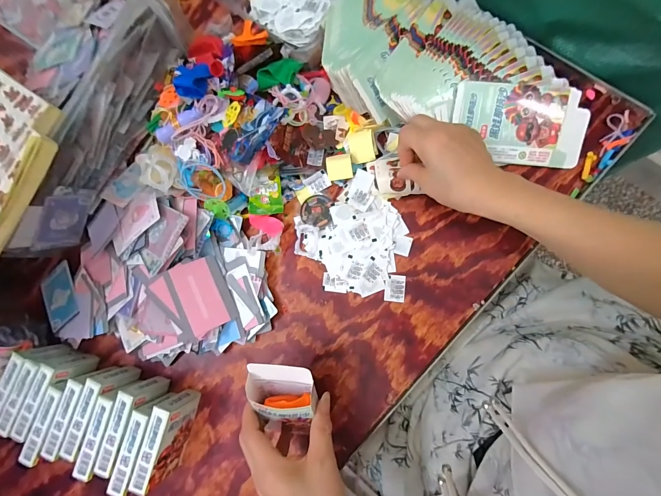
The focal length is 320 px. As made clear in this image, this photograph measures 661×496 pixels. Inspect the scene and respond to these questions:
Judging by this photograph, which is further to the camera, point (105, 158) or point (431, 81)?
point (105, 158)

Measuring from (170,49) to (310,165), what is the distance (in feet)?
0.94

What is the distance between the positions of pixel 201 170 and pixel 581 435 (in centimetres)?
42.7

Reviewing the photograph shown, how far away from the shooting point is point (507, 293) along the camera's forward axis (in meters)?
0.41

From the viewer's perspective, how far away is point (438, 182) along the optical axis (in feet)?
1.04

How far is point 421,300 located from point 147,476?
360mm

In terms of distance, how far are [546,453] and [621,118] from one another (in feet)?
1.20

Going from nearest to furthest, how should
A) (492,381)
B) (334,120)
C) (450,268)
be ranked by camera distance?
1. (492,381)
2. (450,268)
3. (334,120)

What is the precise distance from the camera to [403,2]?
350 mm

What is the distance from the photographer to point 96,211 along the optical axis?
1.510 ft

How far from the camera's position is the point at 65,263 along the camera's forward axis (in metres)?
0.47

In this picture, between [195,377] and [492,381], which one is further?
[195,377]

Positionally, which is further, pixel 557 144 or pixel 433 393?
pixel 433 393

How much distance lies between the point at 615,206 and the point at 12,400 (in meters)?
1.33

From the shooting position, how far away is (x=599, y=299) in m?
0.38

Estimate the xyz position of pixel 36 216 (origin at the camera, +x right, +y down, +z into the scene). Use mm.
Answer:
(-378, -41, 406)

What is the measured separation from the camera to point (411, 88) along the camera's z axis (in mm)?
359

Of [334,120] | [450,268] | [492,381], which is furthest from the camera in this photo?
[334,120]

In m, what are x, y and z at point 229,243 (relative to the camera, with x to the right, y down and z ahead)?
(-0.134, -0.006, 0.417)

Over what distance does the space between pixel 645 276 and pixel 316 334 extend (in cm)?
32.0

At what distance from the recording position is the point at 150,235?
15.76 inches

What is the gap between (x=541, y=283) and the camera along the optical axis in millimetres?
405

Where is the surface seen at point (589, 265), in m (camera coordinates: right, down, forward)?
(0.237, 0.016, 0.289)
